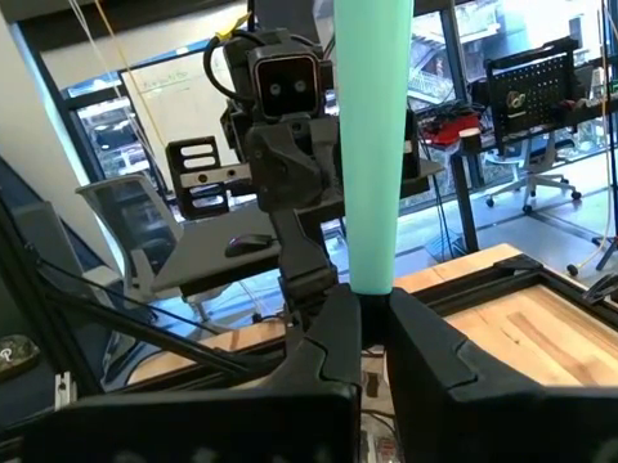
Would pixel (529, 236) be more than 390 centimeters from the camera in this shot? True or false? False
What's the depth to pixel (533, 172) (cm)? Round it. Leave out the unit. 314
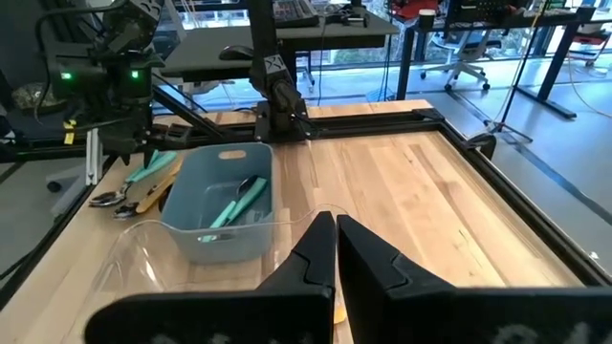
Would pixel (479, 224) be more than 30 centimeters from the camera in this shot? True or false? True
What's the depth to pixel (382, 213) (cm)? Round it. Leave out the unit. 50
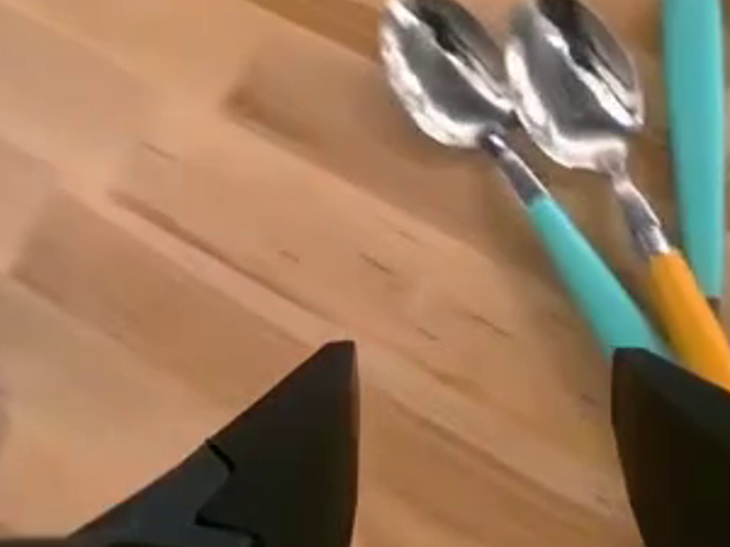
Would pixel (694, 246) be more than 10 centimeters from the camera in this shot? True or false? True
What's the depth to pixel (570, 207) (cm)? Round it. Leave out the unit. 26
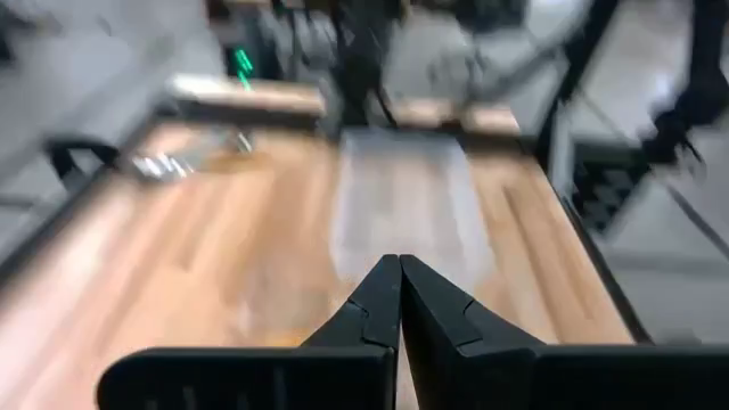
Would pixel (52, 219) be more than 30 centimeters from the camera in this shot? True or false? True
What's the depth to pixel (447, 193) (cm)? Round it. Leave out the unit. 62
